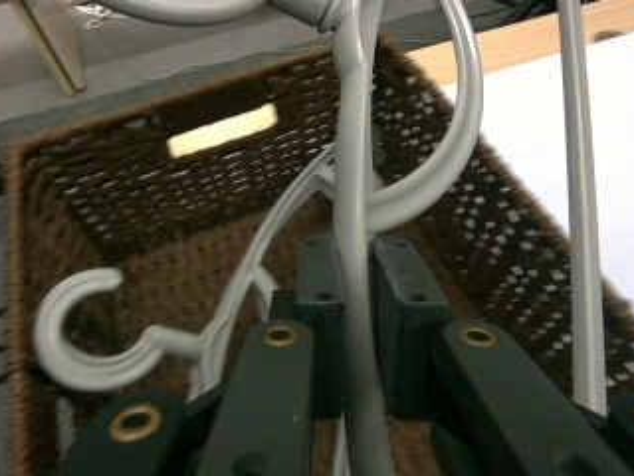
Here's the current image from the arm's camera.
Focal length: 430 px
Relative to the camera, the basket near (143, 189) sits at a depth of 31.9 cm.
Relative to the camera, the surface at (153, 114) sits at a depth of 27.9 cm.
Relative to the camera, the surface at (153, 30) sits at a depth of 181.4 cm.
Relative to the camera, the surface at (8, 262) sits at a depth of 21.5 cm.
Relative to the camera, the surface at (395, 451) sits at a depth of 26.2 cm.
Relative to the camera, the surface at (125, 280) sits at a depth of 33.5 cm.
